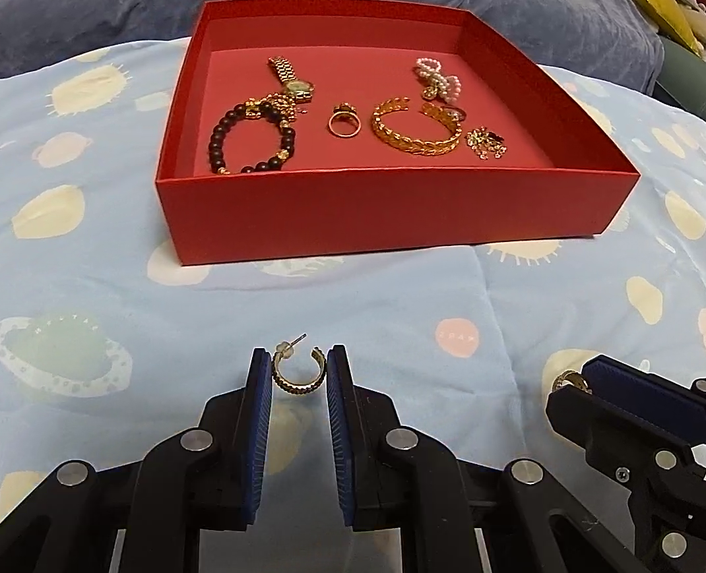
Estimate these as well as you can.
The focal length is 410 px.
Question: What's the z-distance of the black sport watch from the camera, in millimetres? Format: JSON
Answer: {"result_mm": null}

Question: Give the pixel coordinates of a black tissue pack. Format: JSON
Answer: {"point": null}

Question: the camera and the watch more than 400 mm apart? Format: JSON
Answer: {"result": false}

